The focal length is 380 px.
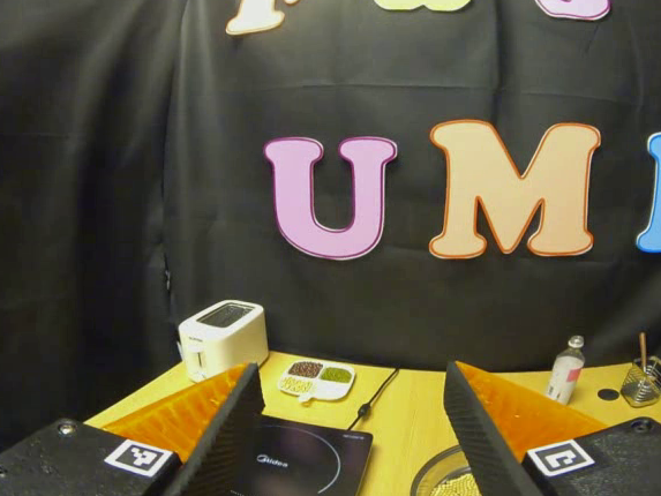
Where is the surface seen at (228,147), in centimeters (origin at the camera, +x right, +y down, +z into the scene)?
(-24.4, -26.4, 81.7)

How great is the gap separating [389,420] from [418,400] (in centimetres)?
8.7

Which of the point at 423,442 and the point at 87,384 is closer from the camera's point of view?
the point at 423,442

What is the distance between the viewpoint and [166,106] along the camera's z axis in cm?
84.7

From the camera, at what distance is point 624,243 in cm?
56.3

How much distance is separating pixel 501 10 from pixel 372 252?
63.1 cm

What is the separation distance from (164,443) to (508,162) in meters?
0.67

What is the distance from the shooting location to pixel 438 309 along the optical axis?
28.58 inches

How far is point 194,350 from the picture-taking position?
0.69 m

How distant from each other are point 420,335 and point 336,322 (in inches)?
7.47

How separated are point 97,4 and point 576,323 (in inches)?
54.59

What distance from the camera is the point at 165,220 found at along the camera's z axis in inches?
35.92

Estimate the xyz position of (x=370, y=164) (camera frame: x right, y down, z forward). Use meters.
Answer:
(0.078, -0.183, 0.691)

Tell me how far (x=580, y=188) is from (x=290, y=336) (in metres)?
0.73

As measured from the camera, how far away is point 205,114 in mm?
823

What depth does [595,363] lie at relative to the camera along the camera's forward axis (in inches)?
25.45

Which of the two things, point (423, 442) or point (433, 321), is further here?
point (433, 321)

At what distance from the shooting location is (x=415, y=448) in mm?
532

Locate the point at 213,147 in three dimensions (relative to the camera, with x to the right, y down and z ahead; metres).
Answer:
(-0.287, -0.270, 0.830)

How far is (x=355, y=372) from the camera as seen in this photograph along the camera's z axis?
800 mm

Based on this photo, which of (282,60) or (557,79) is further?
(282,60)
